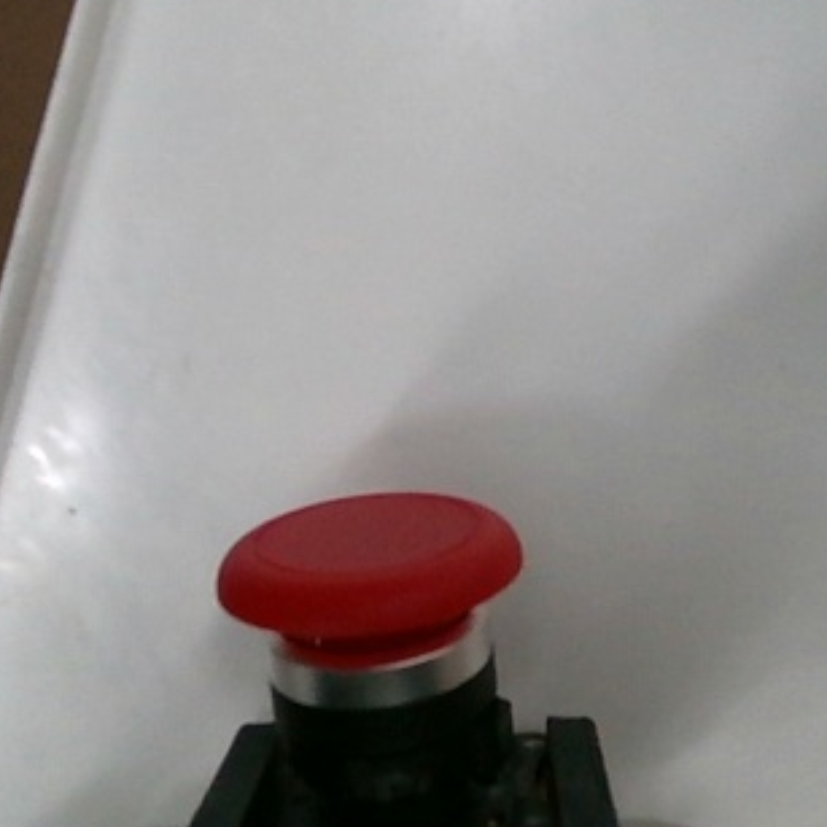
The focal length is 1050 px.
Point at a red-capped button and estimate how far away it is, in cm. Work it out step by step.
Position in the image: (373, 577)
Edge pixels: (219, 588), (517, 569)
Size in pixels = sqrt((517 - 219)^2 + (588 - 569)^2) = 299 px
Physical size: about 3.8 cm
Depth = focal length * physical size / size in pixels = 1050 * 3.8 / 299 = 13.3 cm
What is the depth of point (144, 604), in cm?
17.3
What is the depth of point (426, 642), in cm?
12.8
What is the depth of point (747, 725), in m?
0.174
